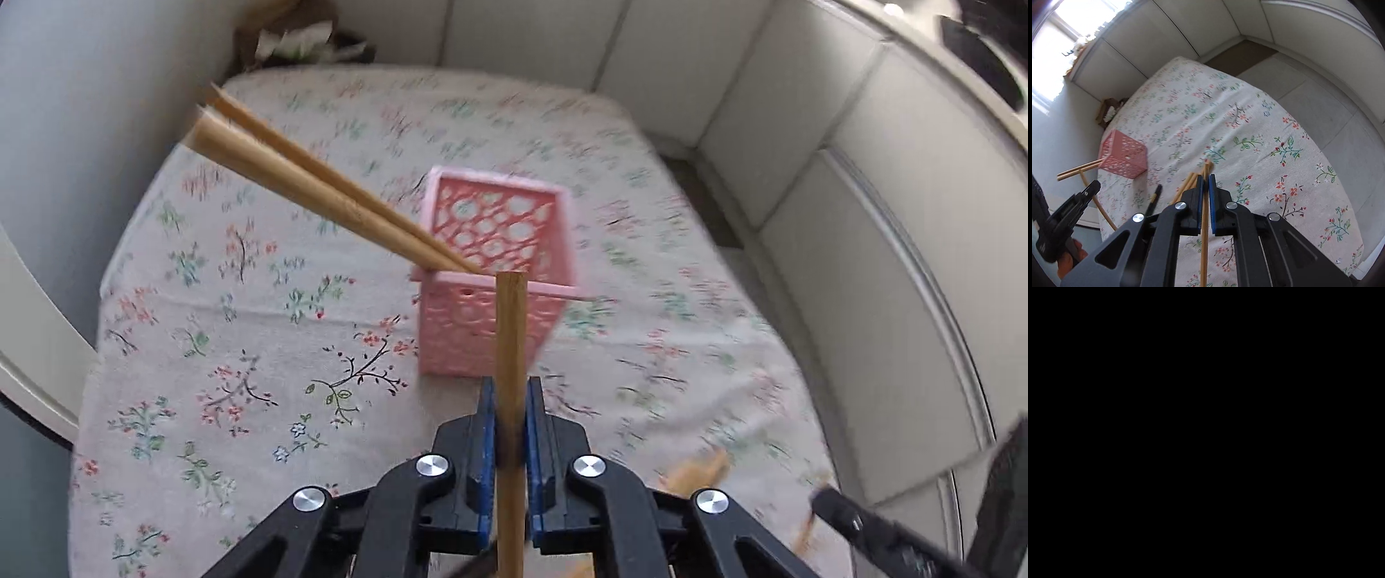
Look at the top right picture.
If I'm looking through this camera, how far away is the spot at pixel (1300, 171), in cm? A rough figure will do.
13 cm
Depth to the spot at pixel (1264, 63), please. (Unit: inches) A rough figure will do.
26 in
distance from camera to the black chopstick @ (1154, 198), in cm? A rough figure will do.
23 cm
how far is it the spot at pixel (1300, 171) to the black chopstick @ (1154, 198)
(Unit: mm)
244 mm
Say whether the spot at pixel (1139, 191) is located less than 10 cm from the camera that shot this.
no
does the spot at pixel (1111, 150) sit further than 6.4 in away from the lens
yes
